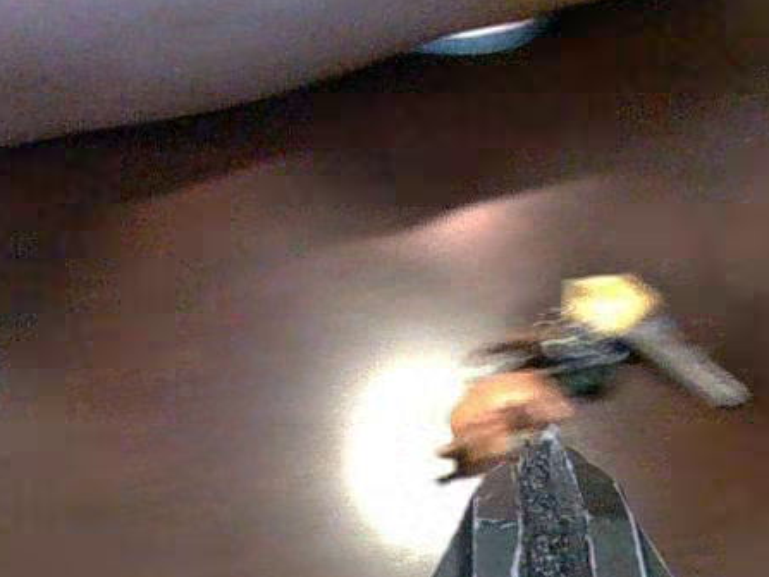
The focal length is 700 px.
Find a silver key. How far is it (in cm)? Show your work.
Position in the image: (654, 336)
Edges: (639, 322), (731, 405)
Apparent span = √((731 - 639)² + (405 - 322)²) = 124 px
True span ≈ 3.3 cm
Distance from the camera = focal length × true span / apparent span = 700 × 3.3 / 124 = 18.6 cm
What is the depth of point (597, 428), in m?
0.189
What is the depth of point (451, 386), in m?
0.192
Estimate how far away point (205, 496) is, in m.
0.178
